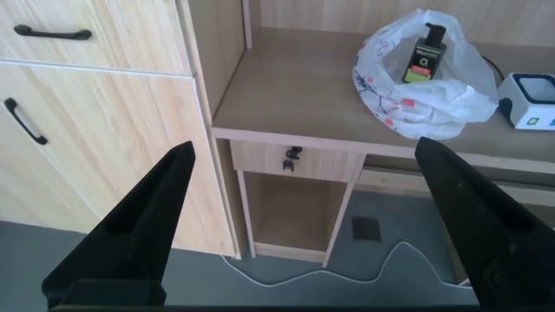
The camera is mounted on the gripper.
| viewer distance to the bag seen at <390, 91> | 512 millimetres |
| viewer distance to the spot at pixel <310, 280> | 983 millimetres |
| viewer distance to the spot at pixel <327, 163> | 587 millimetres |
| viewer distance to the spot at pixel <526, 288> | 72 millimetres |
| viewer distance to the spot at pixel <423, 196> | 1173 millimetres |
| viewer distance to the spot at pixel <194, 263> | 1014 millimetres |
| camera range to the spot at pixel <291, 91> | 611 millimetres |
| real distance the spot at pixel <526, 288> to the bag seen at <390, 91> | 489 millimetres |
